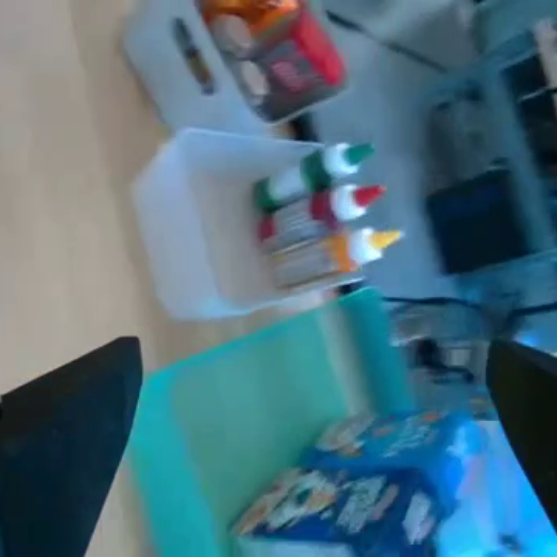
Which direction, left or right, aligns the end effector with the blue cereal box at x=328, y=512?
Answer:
right
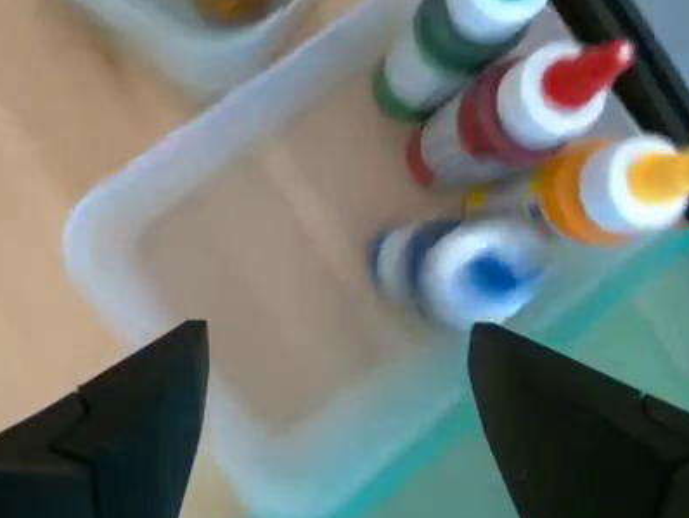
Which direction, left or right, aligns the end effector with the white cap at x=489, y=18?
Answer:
right
